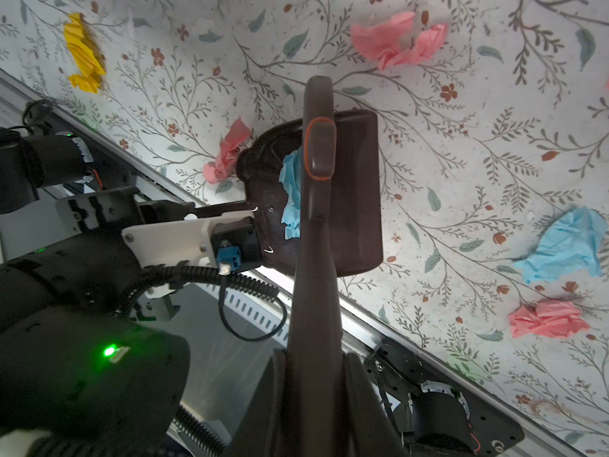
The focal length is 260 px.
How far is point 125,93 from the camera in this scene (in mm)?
343

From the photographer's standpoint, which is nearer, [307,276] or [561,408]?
[307,276]

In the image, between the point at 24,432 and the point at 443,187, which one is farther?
the point at 443,187

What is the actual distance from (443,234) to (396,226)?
0.159 feet

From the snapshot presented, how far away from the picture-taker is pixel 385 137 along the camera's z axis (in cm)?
25.6

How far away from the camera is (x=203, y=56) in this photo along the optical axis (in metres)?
0.29

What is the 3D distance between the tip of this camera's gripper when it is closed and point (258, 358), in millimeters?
378

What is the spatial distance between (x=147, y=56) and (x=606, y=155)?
1.576ft

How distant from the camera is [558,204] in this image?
0.739 feet

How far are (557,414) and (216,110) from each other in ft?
1.73

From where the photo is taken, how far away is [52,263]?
0.507 feet

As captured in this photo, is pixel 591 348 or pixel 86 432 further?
pixel 591 348

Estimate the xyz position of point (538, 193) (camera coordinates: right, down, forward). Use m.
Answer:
(0.219, -0.030, 0.228)

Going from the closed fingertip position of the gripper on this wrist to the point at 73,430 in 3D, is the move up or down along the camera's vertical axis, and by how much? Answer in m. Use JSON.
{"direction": "down", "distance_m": 0.019}

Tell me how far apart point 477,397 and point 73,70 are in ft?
2.21

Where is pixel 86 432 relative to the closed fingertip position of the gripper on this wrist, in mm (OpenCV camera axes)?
(-80, 19, 0)

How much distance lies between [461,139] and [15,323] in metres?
0.33

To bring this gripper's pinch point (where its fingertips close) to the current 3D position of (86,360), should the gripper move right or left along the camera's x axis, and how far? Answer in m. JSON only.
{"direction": "left", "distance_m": 0.092}

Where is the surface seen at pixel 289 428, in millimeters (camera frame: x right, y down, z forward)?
(-4, 50, 70)

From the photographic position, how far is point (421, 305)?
0.996ft

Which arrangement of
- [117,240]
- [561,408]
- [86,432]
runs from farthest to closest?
[561,408] > [117,240] > [86,432]

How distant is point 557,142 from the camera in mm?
210

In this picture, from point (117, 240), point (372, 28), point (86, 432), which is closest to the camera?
point (86, 432)

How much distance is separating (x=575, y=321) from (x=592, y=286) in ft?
0.12

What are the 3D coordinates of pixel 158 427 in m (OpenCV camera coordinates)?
(-0.067, 0.086, 0.123)

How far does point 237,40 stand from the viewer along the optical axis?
0.896ft

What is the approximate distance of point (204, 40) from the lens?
0.28 metres
